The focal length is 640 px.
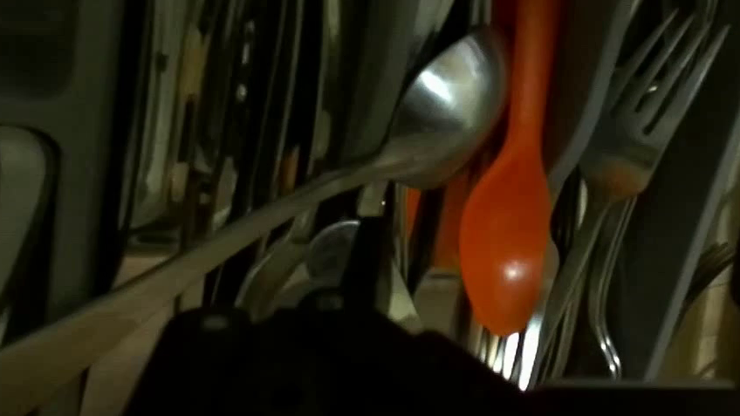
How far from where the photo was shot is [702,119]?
0.202 m

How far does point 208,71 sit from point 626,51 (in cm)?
13.5

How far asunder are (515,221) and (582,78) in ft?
0.150

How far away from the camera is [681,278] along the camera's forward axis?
0.212 metres

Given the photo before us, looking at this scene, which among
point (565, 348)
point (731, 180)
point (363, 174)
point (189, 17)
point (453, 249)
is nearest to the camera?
point (189, 17)

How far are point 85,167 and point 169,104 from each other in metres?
0.024

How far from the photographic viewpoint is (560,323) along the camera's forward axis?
228mm

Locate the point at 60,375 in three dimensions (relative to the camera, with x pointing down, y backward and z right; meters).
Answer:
(0.039, -0.161, -0.071)

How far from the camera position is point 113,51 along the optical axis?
5.73 inches

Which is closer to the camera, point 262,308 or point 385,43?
point 385,43

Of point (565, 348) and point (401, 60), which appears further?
point (565, 348)

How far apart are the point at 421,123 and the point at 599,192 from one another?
72 millimetres

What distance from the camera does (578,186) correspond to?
0.683 feet

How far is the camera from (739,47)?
191 millimetres

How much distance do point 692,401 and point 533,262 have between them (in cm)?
9.9

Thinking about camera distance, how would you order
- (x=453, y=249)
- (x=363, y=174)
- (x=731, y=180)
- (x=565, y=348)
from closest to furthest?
(x=363, y=174) → (x=453, y=249) → (x=565, y=348) → (x=731, y=180)

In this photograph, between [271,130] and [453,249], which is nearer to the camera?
[271,130]

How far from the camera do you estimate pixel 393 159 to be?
0.573 feet

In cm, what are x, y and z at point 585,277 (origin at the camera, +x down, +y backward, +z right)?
(2.5, -22.3, 7.7)

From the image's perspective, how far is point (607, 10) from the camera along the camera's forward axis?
171mm

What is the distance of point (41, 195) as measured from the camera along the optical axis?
0.570ft

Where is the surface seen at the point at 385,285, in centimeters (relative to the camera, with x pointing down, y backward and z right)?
(1.7, -14.4, 0.4)

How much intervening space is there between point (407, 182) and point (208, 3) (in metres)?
0.071
